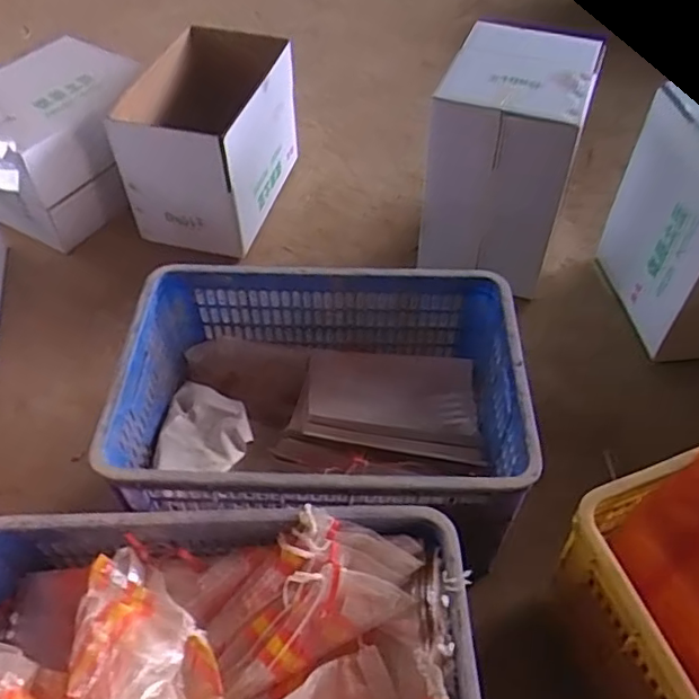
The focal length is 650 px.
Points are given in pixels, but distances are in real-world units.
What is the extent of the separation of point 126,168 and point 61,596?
2.735 ft

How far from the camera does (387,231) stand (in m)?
1.45

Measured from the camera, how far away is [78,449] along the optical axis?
1079mm

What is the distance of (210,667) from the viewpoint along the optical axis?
0.64 meters

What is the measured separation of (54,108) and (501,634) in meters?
1.25

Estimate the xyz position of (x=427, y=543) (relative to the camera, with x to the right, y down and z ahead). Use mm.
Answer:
(85, 210, 705)

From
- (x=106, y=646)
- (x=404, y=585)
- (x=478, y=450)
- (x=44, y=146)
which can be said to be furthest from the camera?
(x=44, y=146)

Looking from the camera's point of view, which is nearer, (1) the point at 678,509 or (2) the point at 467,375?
(1) the point at 678,509

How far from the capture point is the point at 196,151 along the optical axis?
1.17m

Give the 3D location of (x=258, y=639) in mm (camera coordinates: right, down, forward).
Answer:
(-91, 292, 658)

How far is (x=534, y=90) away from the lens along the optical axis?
1.20 meters

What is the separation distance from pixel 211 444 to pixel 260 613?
28.9cm

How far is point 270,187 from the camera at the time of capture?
1430mm

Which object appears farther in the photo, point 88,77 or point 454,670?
point 88,77

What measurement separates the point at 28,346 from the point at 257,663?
2.834 feet

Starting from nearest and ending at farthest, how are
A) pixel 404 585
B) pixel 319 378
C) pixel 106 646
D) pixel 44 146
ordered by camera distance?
pixel 106 646
pixel 404 585
pixel 319 378
pixel 44 146

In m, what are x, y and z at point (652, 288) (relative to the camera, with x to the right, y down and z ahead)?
(0.552, -0.112, 1.192)

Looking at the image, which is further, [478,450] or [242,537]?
[478,450]

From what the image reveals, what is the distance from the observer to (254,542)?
2.389ft

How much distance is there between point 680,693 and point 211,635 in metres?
0.46

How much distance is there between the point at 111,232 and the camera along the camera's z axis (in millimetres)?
1339

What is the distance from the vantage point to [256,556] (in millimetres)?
716

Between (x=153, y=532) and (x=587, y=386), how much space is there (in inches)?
33.24
